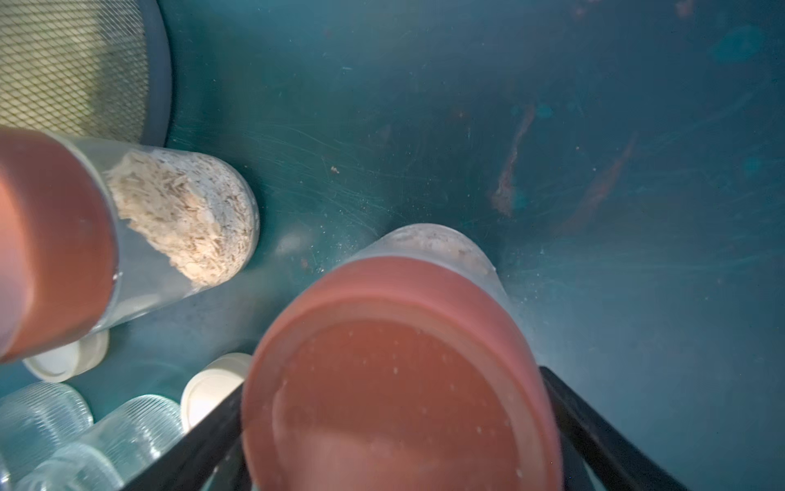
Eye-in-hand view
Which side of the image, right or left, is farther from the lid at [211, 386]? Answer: right
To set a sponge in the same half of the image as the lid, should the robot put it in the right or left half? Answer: left
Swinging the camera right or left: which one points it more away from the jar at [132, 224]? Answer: right
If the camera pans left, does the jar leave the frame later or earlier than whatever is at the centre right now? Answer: later
